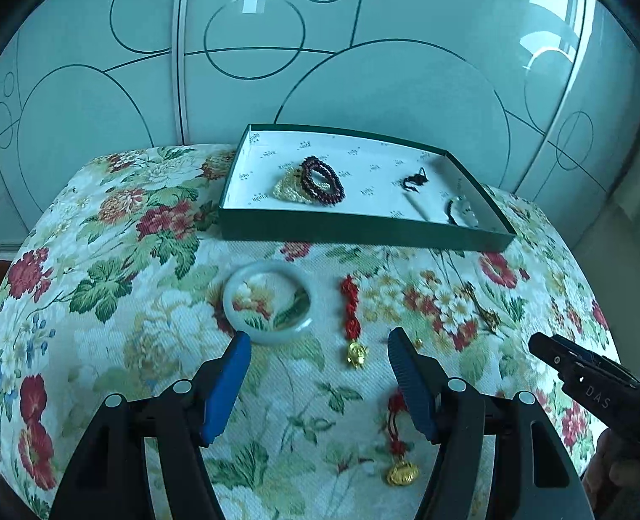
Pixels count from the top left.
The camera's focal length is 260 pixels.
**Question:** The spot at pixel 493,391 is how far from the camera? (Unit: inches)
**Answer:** ~6.1 inches.

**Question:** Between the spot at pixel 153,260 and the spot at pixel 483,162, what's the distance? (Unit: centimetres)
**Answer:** ~58.1 centimetres.

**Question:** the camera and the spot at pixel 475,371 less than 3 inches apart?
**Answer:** No.

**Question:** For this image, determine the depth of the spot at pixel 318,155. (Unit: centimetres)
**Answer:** ~34.9 centimetres.

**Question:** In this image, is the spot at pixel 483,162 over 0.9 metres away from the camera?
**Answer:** No.

